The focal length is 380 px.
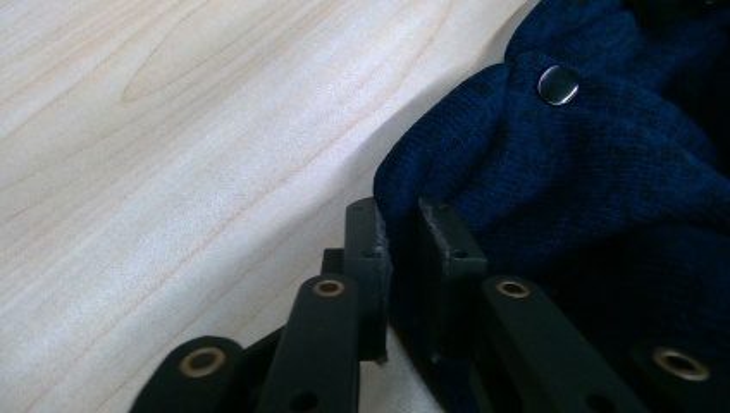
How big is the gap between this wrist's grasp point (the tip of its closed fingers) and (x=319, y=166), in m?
0.03

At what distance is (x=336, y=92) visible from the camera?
0.13 m

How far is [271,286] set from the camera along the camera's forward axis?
0.363ft

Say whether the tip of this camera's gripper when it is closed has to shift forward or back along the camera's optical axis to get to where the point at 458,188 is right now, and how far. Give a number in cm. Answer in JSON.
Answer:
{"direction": "back", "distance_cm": 1.8}

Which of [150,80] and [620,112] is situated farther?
[150,80]

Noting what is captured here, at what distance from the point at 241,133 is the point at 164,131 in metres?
0.02

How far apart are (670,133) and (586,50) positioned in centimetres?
3.6

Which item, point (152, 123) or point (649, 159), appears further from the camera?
point (152, 123)

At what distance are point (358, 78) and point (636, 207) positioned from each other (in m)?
0.09

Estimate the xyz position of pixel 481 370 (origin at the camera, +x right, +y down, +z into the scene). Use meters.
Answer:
(0.022, 0.031, 0.070)

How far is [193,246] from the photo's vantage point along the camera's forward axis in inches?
4.33

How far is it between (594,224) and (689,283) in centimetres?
2.0

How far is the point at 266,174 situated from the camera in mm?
117

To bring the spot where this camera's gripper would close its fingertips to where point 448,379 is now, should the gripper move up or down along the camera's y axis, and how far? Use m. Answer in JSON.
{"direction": "down", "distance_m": 0.037}

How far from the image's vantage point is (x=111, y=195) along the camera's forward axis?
10.9 cm

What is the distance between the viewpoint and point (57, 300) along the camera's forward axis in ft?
0.34

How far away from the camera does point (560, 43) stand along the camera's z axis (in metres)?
0.11

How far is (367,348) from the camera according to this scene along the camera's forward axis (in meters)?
0.08

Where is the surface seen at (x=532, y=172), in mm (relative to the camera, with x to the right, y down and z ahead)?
(42, -9, 93)

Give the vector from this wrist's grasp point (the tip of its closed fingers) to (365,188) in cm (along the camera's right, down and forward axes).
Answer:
(-0.9, -1.3, 0.7)

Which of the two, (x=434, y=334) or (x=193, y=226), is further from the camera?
(x=193, y=226)

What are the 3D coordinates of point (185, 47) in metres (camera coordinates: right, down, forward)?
(-0.059, -0.052, 0.122)

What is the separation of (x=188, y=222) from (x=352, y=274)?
62 millimetres

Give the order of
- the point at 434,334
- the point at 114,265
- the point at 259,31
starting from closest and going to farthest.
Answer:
1. the point at 434,334
2. the point at 114,265
3. the point at 259,31

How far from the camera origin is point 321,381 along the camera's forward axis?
1.96 inches

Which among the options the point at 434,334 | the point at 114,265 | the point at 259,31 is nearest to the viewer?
the point at 434,334

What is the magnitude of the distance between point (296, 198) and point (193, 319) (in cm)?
4.6
